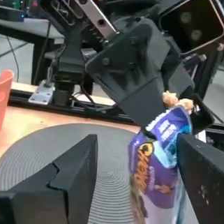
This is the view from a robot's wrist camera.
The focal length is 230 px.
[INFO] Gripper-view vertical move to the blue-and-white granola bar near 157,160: down
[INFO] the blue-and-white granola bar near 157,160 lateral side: right
